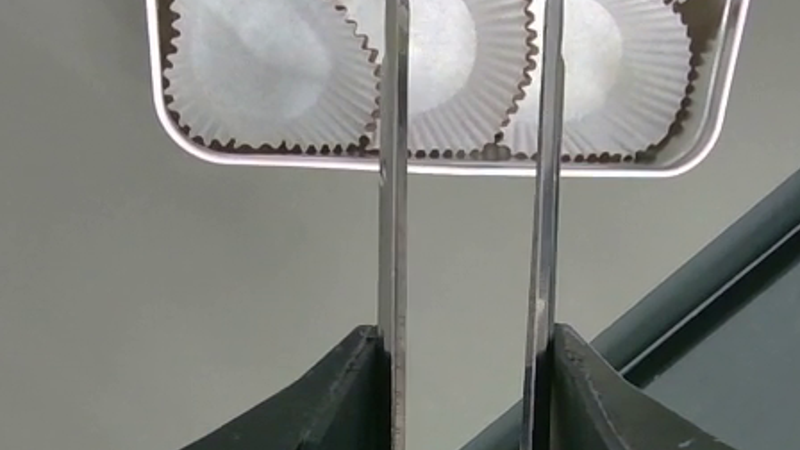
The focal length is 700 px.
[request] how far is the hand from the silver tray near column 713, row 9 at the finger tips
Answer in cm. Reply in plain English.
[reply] 15.6 centimetres from the fingertips.
